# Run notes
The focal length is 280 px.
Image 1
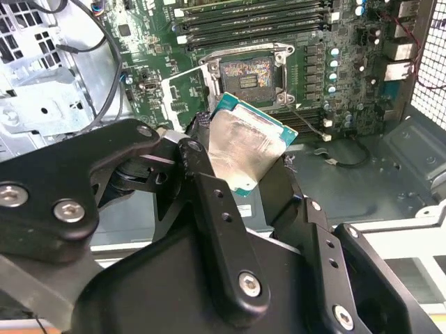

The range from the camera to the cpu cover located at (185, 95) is 32.3 cm.
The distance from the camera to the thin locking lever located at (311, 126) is 33.8 cm.
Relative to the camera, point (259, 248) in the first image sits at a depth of 8.3 cm.
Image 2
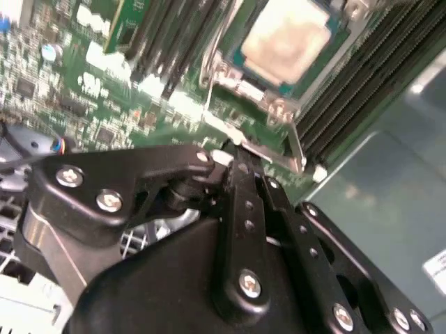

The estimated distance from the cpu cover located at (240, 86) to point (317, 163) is 8.1 cm.
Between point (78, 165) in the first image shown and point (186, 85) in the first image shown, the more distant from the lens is point (186, 85) in the first image shown.
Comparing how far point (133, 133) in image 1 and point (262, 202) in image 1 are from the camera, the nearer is point (133, 133) in image 1.
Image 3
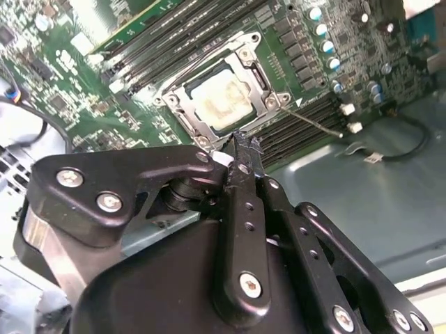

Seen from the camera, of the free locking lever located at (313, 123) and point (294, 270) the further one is the free locking lever located at (313, 123).
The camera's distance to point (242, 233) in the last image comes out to 7.8 cm.
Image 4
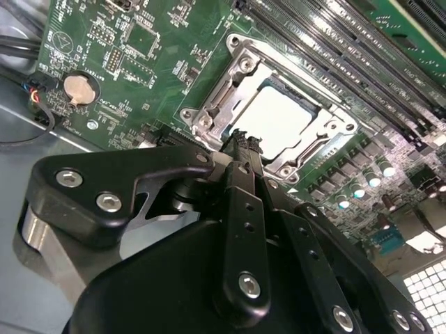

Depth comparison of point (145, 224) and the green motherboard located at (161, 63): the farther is the green motherboard located at (161, 63).
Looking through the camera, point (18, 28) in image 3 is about 20.5 cm away.
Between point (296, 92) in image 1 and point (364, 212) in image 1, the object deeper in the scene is point (296, 92) in image 1.
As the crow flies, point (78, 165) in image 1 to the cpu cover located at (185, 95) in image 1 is 26.3 cm.
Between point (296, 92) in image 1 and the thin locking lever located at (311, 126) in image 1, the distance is 4.9 cm.
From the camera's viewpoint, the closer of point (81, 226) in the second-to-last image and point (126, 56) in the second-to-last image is point (81, 226) in the second-to-last image.
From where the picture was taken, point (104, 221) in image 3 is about 6.5 cm away.
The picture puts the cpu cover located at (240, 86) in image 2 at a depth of 18.0 cm.
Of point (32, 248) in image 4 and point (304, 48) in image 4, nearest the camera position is point (32, 248) in image 4.
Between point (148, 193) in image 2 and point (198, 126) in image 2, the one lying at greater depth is point (198, 126) in image 2.
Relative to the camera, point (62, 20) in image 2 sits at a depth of 16.2 cm.
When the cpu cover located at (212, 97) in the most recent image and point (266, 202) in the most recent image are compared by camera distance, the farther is the cpu cover located at (212, 97) in the most recent image.
